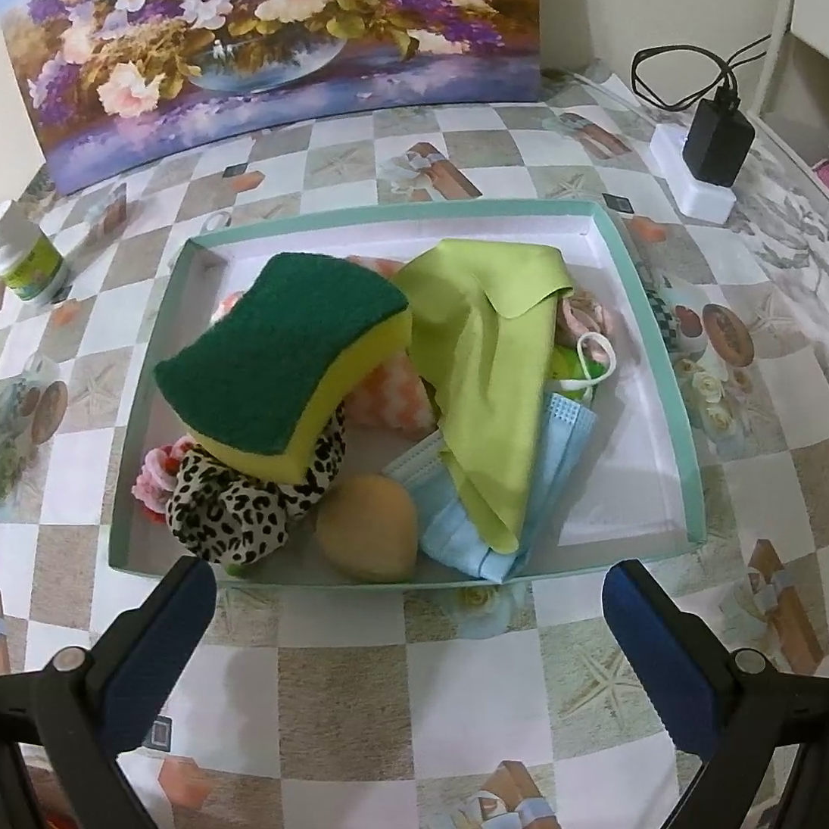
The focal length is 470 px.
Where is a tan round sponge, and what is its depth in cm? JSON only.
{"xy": [366, 526], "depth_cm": 18.7}
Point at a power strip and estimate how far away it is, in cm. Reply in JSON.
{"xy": [705, 201], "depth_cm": 29.0}
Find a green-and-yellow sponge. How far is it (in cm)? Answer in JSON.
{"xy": [284, 360], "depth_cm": 16.9}
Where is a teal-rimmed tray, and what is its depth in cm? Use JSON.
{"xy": [634, 490], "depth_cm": 21.5}
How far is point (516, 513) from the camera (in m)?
0.174
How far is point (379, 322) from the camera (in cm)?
17.7
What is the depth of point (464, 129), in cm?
36.3
